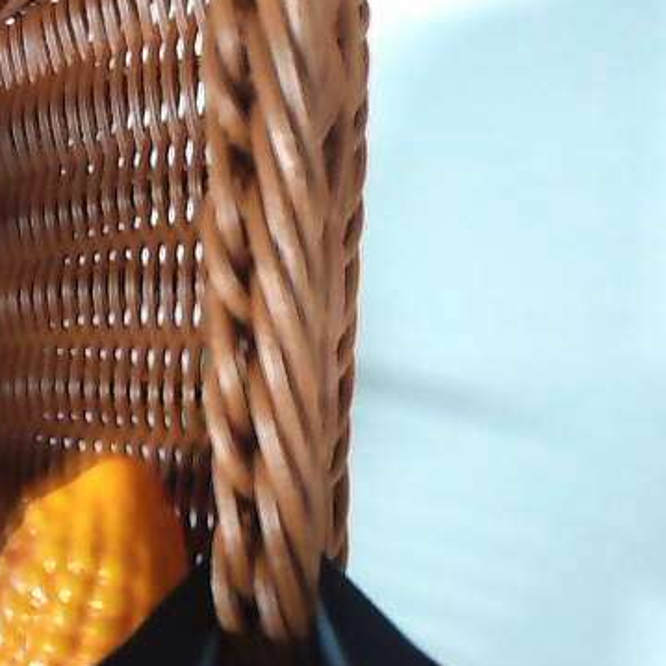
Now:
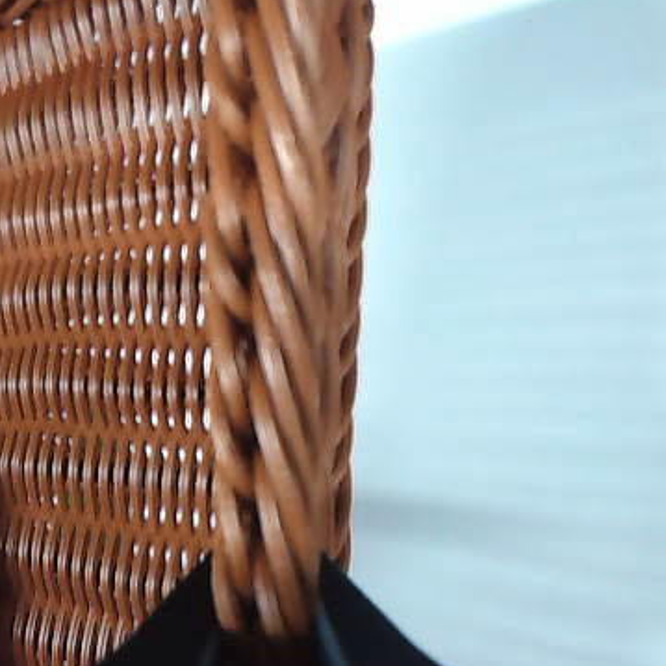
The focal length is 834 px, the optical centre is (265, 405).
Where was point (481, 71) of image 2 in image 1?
out of view
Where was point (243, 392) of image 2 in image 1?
moved
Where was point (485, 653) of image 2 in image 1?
out of view
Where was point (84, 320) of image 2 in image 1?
moved
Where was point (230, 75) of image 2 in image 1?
moved
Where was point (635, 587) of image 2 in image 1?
out of view
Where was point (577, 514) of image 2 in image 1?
out of view
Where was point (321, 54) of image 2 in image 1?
moved
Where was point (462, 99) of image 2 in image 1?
out of view
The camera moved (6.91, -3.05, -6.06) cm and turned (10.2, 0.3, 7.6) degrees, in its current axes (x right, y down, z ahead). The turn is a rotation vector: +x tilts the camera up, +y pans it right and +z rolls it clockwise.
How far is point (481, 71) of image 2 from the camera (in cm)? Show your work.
Same point in image 1: out of view, so can't triangulate
Depth: about 36.2 cm
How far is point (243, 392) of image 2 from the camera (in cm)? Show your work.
Same point in image 1: it moved, so can't triangulate
Depth: about 10.7 cm
